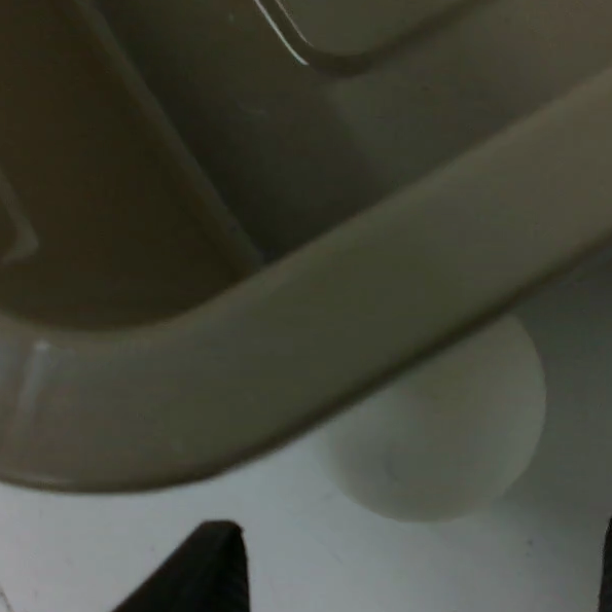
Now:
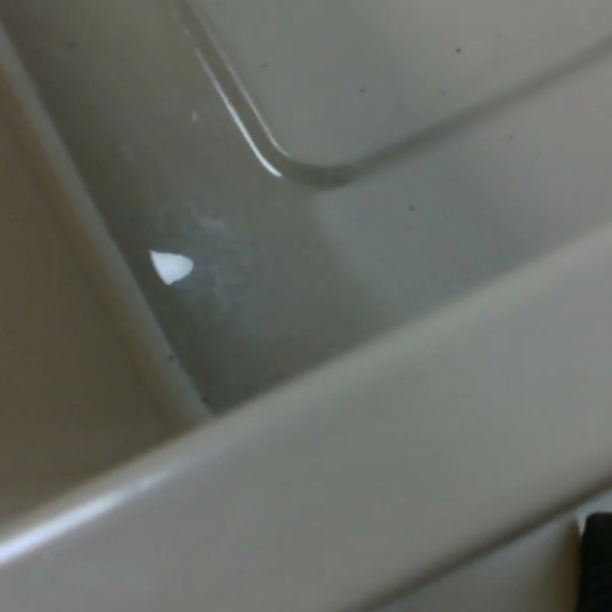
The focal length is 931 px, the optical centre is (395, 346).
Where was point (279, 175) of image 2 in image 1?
[307, 64]
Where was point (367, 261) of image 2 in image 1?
[391, 137]
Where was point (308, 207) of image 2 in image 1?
[336, 92]
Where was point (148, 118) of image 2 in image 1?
[192, 22]
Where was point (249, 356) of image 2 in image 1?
[296, 224]
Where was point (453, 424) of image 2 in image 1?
[471, 220]
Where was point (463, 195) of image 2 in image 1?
[470, 74]
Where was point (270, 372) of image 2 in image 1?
[315, 237]
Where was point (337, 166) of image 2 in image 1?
[360, 54]
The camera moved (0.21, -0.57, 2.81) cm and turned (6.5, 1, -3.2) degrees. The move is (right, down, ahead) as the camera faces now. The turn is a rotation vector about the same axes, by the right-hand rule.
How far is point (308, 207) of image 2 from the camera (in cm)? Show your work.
Match in image 1: (336, 92)
Lens distortion: small
Without the rotation = (336, 92) rotated by (-6.5, -1, 3.2) degrees = (332, 199)
Disparity in x = 332 - 308 = 24 px
Pixels from centre = 332 - 395 = -63 px
Depth = (focal length × move right - pixels from centre × move ahead) / disparity = (931 × 0.21 - (-63) × 2.81) / 24 = (195.51 - (-177.03)) / 24 = 372.54 / 24 = 15.5 cm
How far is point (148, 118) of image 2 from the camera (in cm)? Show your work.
Match in image 1: (192, 22)
Lens distortion: small
Without the rotation = (192, 22) rotated by (-6.5, -1, 3.2) degrees = (197, 125)
Disparity in x = 197 - 148 = 49 px
Pixels from centre = 197 - 395 = -198 px
Depth = (focal length × move right - pixels from centre × move ahead) / disparity = (931 × 0.21 - (-198) × 2.81) / 49 = (195.51 - (-556.38)) / 49 = 751.89 / 49 = 15.3 cm
